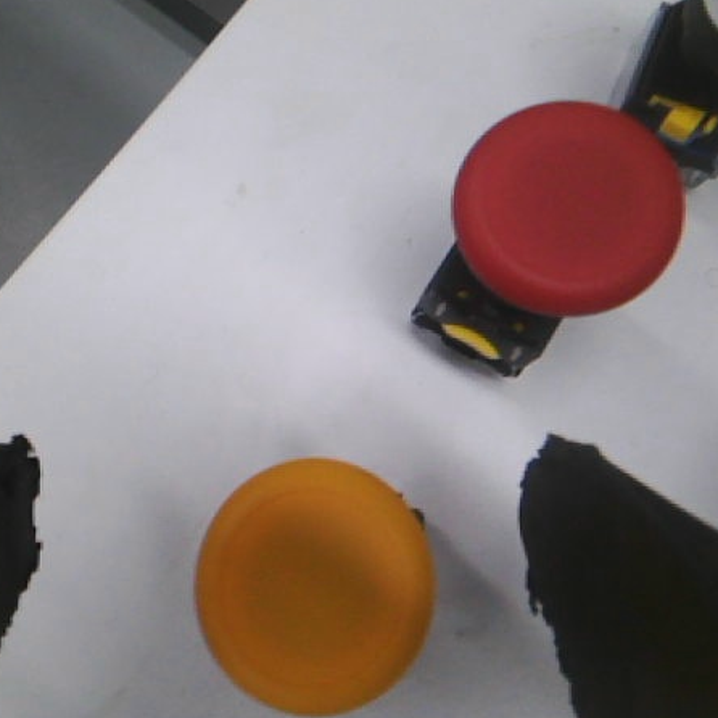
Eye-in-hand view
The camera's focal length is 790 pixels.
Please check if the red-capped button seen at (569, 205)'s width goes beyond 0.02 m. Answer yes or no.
yes
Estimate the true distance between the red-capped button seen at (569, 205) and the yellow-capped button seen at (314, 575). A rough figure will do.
0.07 m
